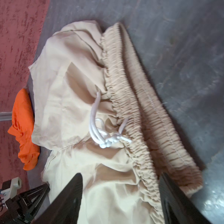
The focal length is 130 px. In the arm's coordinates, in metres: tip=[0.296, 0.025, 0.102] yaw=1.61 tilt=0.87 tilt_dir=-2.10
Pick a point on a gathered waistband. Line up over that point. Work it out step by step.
Gathered waistband: at (136, 108)
Going straight down, the gripper lands at: (164, 151)
Offset right in the image ≈ -0.037 m
Offset up in the image ≈ 0.047 m
Image right, in the arm's axes = (cos(yaw), sin(yaw)) = (cos(1.61), sin(1.61)) = (-0.039, 0.999)
Image up, in the arm's axes = (-sin(yaw), cos(yaw)) = (-0.999, -0.039)
Move = offset right * image right + offset up * image up = -0.037 * (-0.039, 0.999) + 0.047 * (-0.999, -0.039) = (-0.046, -0.039) m
New position = tip + move = (0.296, 0.025) + (-0.046, -0.039) = (0.250, -0.014) m
Length of the move = sqrt((-0.046)^2 + (-0.039)^2) = 0.060 m
Lined up to begin with (within 0.02 m)? 0.060 >= 0.02, so no
